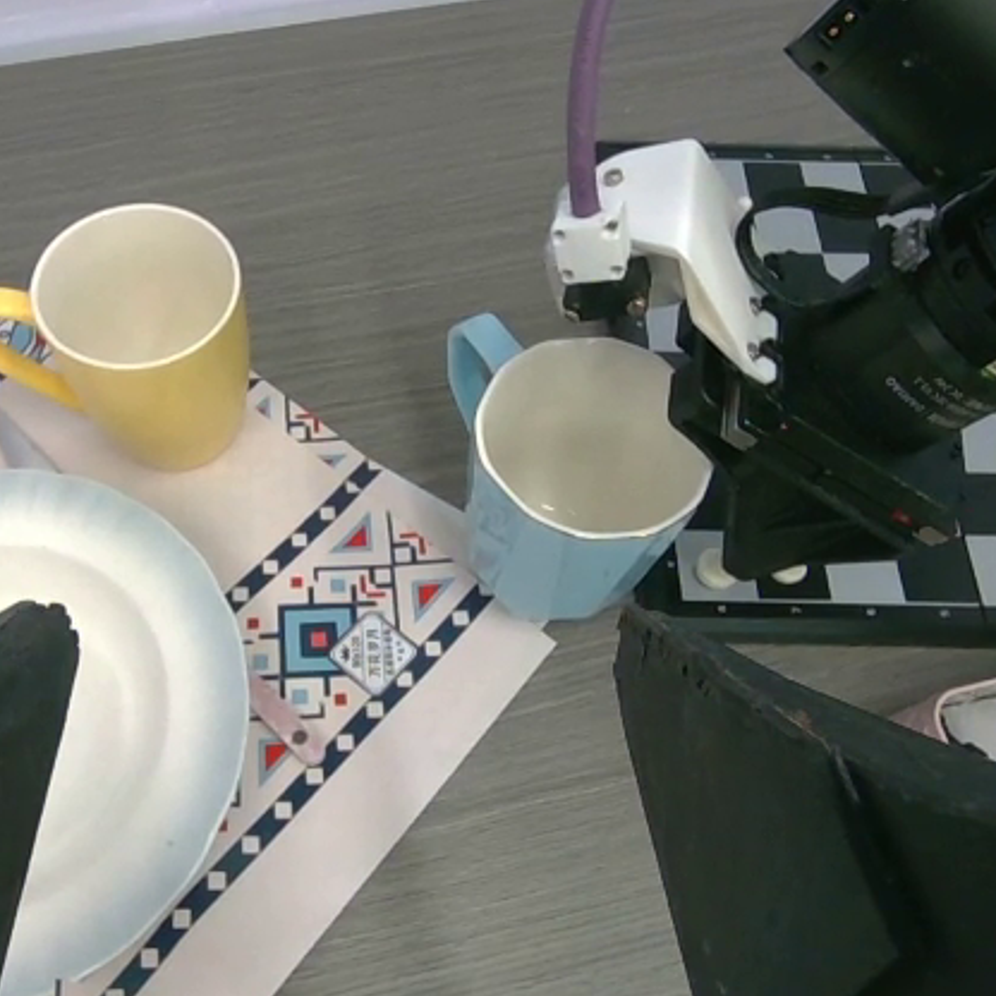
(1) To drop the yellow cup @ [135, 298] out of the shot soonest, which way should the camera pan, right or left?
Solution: Right.
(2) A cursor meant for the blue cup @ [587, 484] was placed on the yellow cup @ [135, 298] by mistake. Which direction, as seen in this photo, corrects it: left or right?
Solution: Right.
